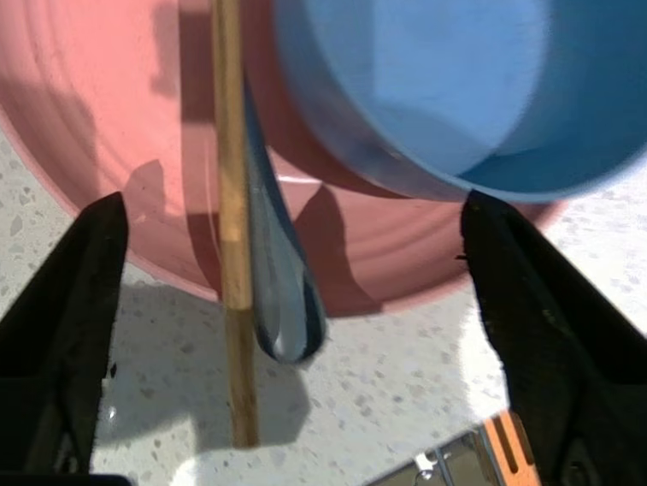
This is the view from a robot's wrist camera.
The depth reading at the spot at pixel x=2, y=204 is 15 cm.
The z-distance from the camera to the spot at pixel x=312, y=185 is 18 cm.
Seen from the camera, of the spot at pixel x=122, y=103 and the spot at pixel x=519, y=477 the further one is the spot at pixel x=519, y=477.
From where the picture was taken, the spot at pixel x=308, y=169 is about 18 cm away.
